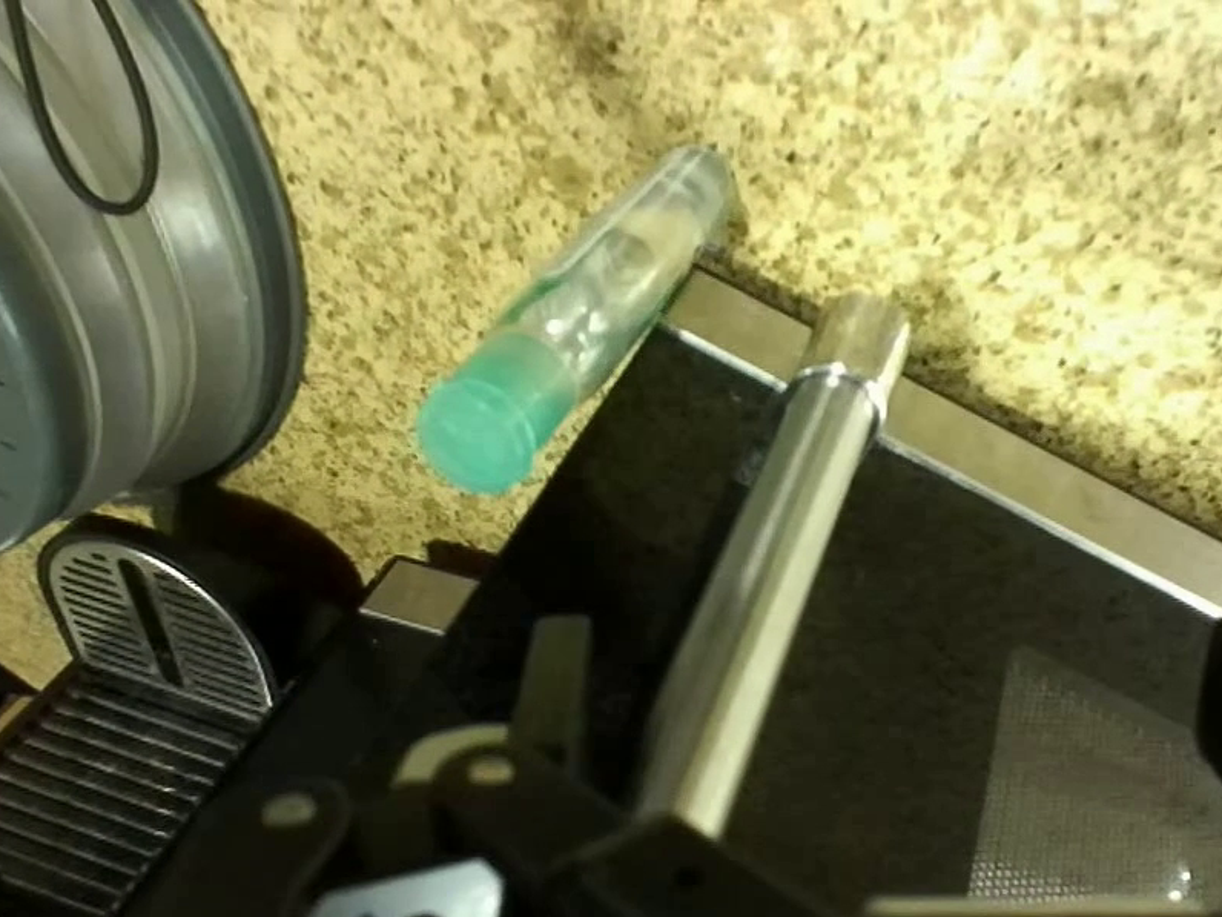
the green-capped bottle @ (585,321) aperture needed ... 2.4 centimetres
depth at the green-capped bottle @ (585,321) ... 22.0 centimetres
